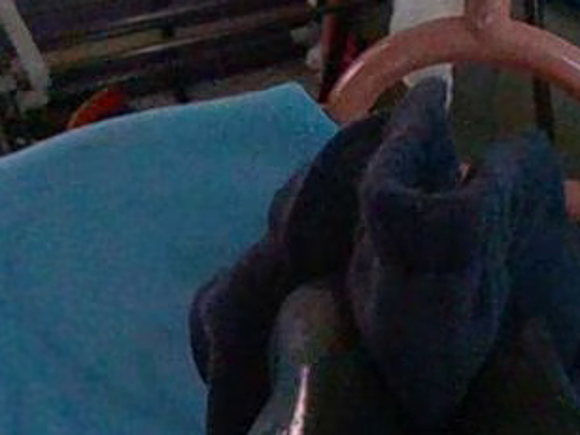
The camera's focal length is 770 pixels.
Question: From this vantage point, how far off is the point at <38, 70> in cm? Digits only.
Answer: 63.1

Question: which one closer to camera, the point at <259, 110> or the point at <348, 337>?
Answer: point at <348, 337>

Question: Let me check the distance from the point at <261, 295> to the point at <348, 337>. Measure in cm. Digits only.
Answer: 3.0

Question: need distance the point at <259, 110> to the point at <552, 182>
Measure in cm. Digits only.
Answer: 6.8

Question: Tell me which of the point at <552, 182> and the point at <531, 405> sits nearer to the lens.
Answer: point at <531, 405>

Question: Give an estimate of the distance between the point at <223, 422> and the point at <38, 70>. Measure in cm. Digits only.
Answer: 58.4

